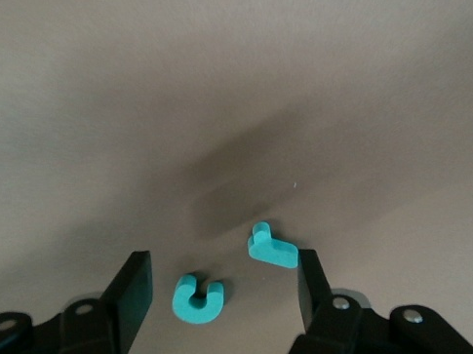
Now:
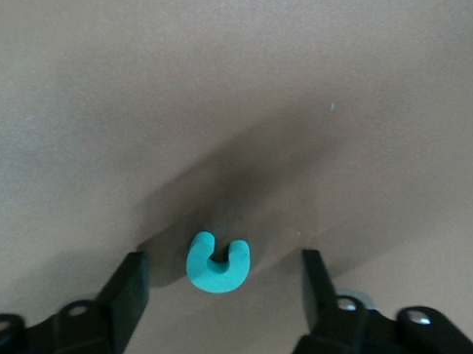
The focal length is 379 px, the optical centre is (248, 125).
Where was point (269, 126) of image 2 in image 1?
[244, 197]
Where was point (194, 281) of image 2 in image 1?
[178, 314]
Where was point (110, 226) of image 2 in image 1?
[112, 268]
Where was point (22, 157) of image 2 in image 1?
[44, 212]
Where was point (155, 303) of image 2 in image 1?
[144, 329]
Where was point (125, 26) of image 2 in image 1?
[135, 118]
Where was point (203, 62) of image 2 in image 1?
[195, 148]
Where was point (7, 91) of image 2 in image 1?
[36, 161]
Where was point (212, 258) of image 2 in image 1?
[193, 296]
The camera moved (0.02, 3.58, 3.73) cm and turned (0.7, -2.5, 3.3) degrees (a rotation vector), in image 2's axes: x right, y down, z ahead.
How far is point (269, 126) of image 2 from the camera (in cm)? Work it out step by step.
Same point in image 1: (244, 197)
Lens distortion: small
With the camera's turn undone = (244, 197) rotated by (-0.7, 2.5, -3.3) degrees = (265, 201)
Parallax in y = 201 - 126 = 75 px
Pixels from centre = 201 - 125 = 76 px
Depth = (focal length * move down - pixels from centre * move ahead) / parallax = (379 * 3.58 - 76 * 3.73) / 75 = (1356.82 - 283.48) / 75 = 1073.34 / 75 = 14.3 cm
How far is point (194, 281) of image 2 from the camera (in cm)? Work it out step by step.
Same point in image 1: (178, 314)
Lens distortion: small
With the camera's turn undone = (178, 314) rotated by (-0.7, 2.5, -3.3) degrees = (206, 322)
Parallax in y = 322 - 281 = 41 px
Pixels from centre = 322 - 125 = 197 px
Depth = (focal length * move down - pixels from centre * move ahead) / parallax = (379 * 3.58 - 197 * 3.73) / 41 = (1356.82 - 734.81) / 41 = 622.01 / 41 = 15.2 cm
